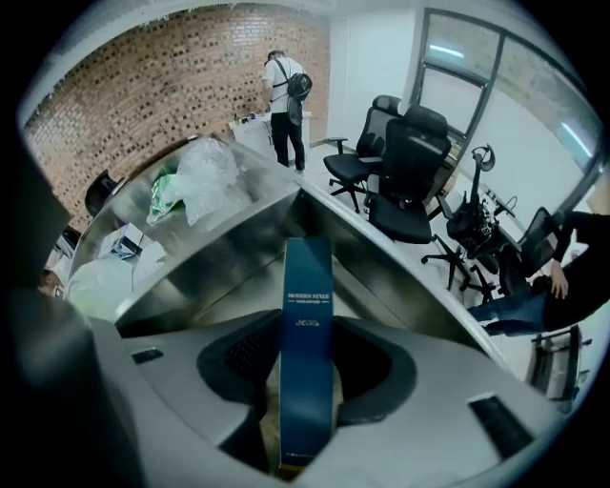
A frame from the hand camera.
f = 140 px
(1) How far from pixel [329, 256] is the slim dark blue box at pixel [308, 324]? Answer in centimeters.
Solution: About 5.4 cm.
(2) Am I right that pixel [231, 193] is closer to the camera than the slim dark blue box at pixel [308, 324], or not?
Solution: No.
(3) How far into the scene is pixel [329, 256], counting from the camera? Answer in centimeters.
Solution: About 11.3 cm.
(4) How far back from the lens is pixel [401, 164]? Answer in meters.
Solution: About 0.885 m.
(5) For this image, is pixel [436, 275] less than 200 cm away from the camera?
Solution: Yes.
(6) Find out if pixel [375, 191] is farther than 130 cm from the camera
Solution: No.
